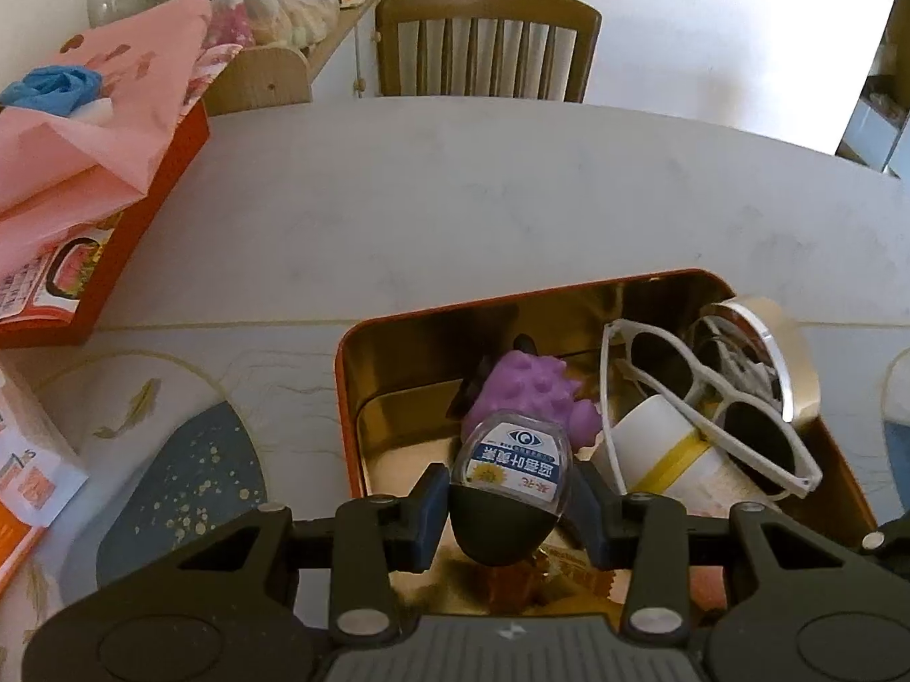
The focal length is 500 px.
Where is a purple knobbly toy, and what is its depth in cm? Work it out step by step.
Position in the image: (536, 385)
Edge pixels: (478, 393), (597, 407)
Span in the image = sqrt((597 - 478)^2 + (407 - 393)^2) = 120 px
True span: about 4.8 cm
Depth = focal length * true span / span in the image = 500 * 4.8 / 120 = 20.0 cm
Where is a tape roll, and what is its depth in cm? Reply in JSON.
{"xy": [783, 352], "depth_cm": 17.4}
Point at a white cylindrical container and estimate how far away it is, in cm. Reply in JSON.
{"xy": [663, 452], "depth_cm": 18.0}
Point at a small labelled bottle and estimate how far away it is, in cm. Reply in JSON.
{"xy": [513, 469], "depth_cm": 15.5}
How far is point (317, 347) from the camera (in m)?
0.262
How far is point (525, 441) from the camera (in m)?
0.162
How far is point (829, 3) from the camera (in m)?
0.834
